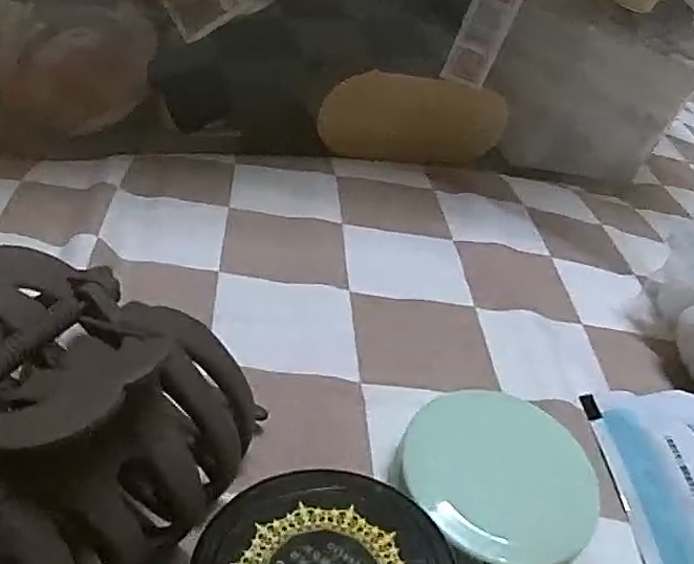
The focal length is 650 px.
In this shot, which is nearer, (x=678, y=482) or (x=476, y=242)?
(x=678, y=482)

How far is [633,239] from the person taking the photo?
27.4 cm

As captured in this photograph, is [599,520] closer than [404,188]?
Yes

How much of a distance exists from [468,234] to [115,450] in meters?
0.169

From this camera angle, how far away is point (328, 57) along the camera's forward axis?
242mm

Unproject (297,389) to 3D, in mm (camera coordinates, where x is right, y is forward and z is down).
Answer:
(-12, 158, 27)

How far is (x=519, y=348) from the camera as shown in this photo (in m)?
0.190

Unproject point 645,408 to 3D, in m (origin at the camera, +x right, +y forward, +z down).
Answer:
(0.087, 0.171, 0.033)

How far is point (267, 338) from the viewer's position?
171 mm

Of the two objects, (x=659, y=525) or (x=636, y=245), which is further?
(x=636, y=245)

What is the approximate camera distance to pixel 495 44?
0.251m

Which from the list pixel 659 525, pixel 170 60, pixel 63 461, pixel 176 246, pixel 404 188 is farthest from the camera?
pixel 404 188

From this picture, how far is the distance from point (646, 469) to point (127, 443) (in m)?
0.131

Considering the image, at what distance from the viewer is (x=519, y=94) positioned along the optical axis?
27.2 cm

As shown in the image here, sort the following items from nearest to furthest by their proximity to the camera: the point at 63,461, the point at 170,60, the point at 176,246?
the point at 63,461
the point at 176,246
the point at 170,60

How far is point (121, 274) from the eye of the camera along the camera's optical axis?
179 millimetres

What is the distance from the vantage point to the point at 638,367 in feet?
0.642

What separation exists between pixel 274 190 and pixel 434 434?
0.124m

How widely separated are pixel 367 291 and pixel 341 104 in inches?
3.87

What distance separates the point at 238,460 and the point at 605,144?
10.22 inches

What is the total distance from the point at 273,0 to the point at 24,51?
0.304 feet

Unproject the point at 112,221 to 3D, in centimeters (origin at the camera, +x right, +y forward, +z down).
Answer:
(-7.4, 19.9, -2.2)

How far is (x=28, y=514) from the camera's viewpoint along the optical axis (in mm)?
82
